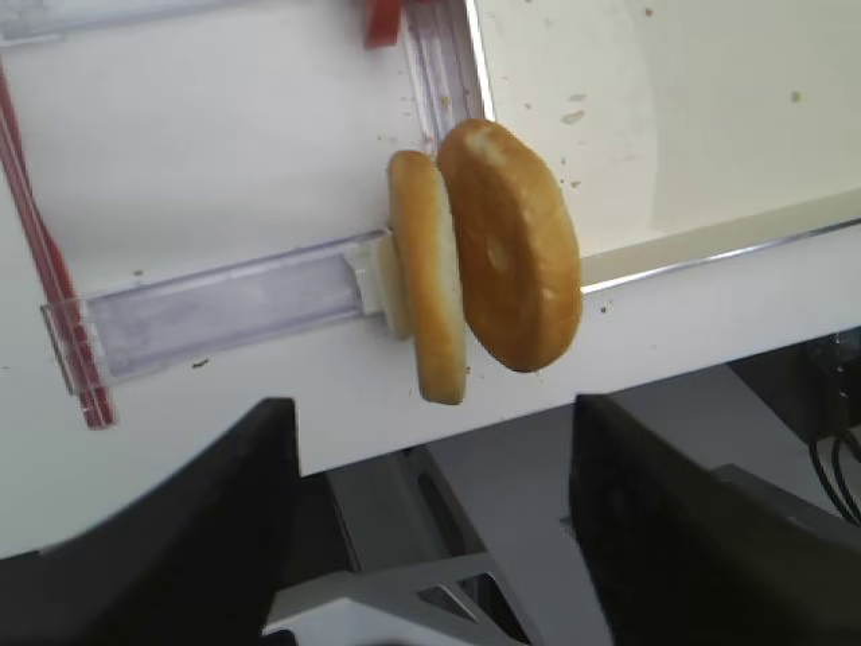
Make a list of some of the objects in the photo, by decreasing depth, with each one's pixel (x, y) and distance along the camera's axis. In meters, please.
1. beige tray: [673, 132]; 0.304 m
2. clear plastic box: [201, 178]; 0.272 m
3. red plastic part: [50, 264]; 0.267 m
4. bread bun: [518, 253]; 0.213 m
5. bread bun: [420, 209]; 0.202 m

